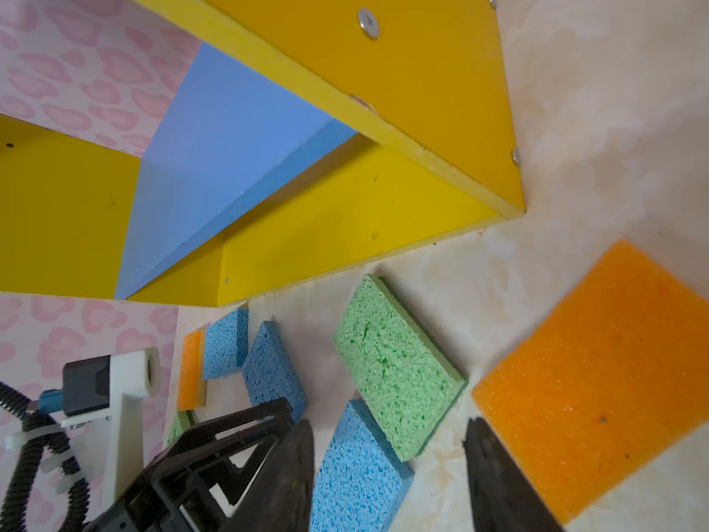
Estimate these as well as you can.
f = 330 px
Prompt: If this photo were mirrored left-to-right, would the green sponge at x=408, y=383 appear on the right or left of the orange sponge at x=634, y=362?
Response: right

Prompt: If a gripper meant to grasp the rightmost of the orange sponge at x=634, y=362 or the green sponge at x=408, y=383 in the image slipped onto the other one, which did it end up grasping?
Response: the green sponge

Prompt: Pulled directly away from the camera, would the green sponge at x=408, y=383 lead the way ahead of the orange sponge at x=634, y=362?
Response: yes

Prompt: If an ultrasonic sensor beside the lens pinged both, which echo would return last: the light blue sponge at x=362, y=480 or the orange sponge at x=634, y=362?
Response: the light blue sponge

